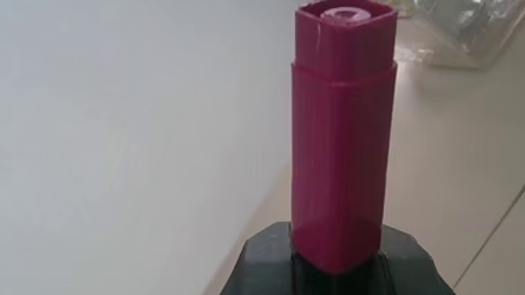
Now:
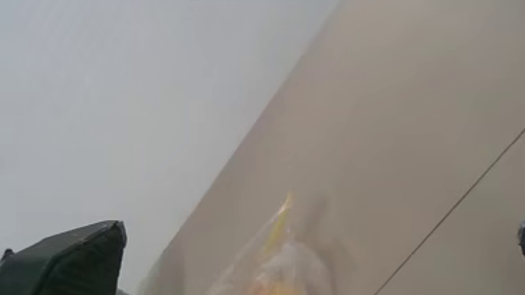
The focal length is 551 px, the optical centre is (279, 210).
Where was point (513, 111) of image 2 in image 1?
[444, 266]
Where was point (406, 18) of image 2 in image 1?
hidden
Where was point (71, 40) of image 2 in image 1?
[45, 195]
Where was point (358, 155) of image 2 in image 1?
out of view
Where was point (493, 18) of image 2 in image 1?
[423, 178]
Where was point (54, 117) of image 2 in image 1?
[27, 267]
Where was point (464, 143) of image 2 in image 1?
hidden
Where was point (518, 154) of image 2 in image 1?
out of view
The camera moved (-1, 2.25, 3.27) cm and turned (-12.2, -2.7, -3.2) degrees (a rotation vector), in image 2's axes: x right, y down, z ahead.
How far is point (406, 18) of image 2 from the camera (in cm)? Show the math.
Match in image 1: hidden, so can't triangulate
Depth by eye ≈ 45.2 cm
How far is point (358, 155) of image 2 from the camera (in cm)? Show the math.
Match in image 1: out of view, so can't triangulate
Depth by eye ≈ 41.5 cm
